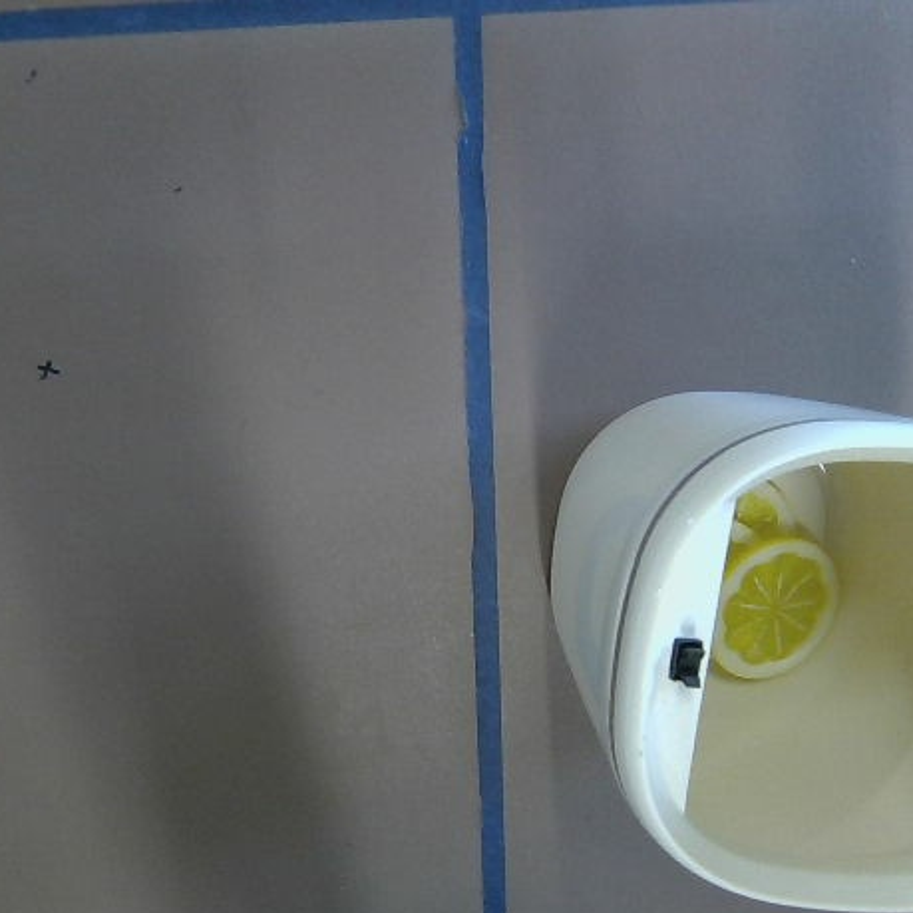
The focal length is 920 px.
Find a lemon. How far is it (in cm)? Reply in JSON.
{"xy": [778, 595], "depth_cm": 36.5}
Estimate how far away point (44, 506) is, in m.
0.367
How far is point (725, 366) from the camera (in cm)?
36.1
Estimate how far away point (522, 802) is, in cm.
39.5
